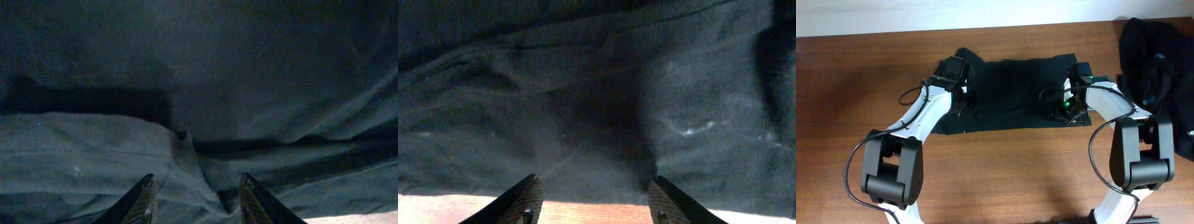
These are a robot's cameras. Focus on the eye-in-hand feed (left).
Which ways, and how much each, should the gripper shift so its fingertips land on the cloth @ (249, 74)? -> 0.035 m right, 0.034 m up, 0.066 m forward
